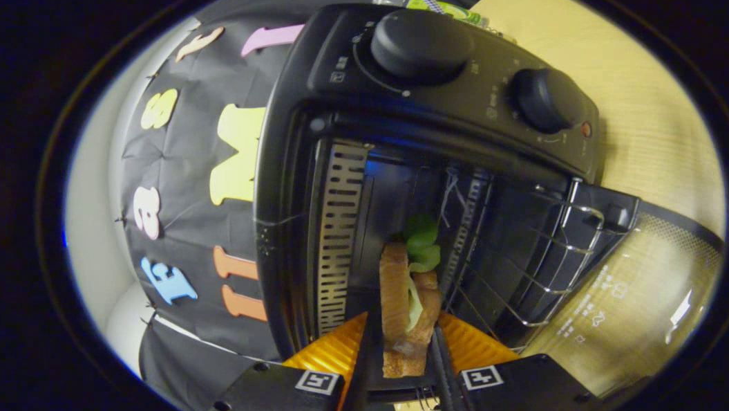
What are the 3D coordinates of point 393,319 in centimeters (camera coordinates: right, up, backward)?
(1.4, -7.0, -10.5)

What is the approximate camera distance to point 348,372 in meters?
0.070

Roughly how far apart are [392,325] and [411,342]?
0.054 feet

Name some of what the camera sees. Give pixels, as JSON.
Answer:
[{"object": "toaster oven door", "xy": [631, 297]}, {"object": "green packet", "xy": [447, 7]}, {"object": "worktop", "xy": [648, 115]}, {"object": "wire rack", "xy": [551, 247]}, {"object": "small red lamp", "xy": [585, 130]}, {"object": "slotted metal panel", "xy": [338, 247]}]

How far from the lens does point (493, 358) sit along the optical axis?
0.066m

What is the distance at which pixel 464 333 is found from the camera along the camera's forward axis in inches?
3.76

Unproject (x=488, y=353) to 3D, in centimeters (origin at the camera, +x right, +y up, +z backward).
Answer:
(5.7, -8.1, -7.0)

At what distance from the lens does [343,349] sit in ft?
0.294

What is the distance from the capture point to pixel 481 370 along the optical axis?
0.054 meters

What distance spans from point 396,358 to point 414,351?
0.012m

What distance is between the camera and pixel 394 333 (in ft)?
0.334

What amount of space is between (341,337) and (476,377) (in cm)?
7.6

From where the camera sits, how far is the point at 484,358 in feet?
0.222

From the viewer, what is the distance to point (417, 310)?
109 millimetres
